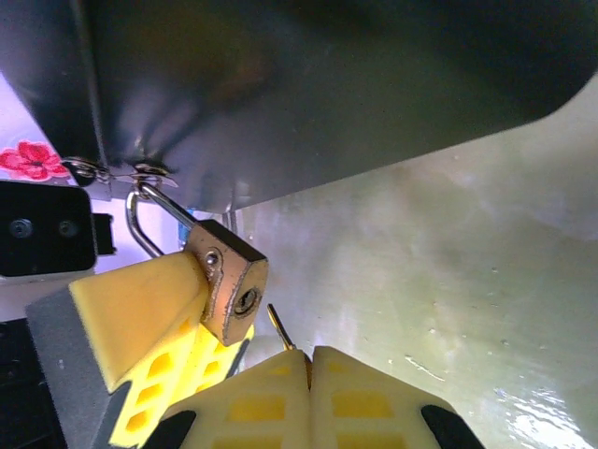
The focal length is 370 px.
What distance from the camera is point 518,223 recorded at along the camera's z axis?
0.296 ft

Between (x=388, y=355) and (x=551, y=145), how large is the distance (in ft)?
0.289

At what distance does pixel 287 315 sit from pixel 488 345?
13.3 centimetres

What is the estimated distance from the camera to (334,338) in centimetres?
16.8

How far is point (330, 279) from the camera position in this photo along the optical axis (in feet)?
0.560

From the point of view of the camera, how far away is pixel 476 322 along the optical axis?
0.101m

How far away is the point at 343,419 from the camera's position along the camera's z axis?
6.1 centimetres

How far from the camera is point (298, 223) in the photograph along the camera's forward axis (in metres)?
0.201

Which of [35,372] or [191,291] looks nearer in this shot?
[191,291]

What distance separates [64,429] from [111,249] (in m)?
0.097

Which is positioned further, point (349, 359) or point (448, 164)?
point (448, 164)

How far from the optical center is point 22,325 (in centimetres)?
13.3

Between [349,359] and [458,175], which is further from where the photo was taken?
[458,175]

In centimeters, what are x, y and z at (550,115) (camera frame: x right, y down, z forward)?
(5.7, -2.5, 8.2)

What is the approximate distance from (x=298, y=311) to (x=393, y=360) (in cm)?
7.8

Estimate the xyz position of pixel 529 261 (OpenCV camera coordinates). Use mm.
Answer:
(55, 9, 88)

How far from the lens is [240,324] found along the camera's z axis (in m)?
0.108

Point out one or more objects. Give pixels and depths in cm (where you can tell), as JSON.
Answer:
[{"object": "key", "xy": [278, 328]}, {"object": "dark tin", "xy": [328, 94]}, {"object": "keyhole", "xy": [246, 301], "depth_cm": 10.5}]
